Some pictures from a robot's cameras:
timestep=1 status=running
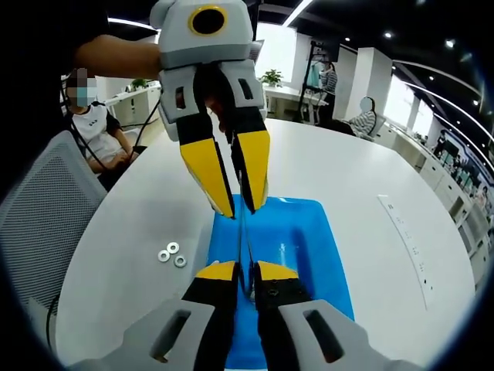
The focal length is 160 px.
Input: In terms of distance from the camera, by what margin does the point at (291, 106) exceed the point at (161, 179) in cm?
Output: 214.9 cm
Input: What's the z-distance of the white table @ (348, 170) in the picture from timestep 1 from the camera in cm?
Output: 36.8 cm
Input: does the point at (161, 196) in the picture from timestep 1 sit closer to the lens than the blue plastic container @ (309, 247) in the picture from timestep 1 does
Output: No
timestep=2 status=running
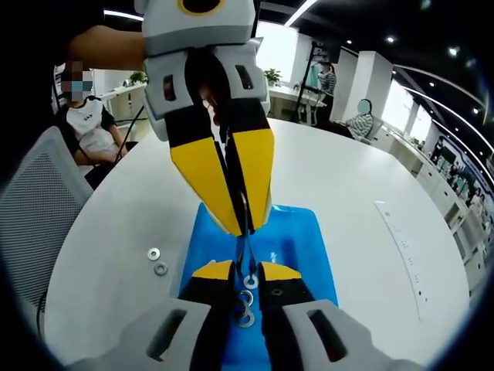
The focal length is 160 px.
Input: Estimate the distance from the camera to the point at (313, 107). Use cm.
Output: 189.5 cm
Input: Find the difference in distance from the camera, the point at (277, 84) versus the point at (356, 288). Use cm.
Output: 236.1 cm
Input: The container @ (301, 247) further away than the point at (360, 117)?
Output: No
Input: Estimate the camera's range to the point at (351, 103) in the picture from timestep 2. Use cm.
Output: 309.5 cm
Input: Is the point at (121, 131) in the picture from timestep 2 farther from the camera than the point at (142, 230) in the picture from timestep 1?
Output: Yes
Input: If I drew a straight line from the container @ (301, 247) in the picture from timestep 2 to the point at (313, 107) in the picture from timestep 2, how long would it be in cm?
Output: 224.5 cm
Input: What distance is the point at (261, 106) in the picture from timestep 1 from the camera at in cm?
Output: 10.4 cm
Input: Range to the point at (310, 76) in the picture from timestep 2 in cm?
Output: 134.0 cm
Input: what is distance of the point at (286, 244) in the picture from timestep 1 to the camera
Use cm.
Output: 19.4 cm
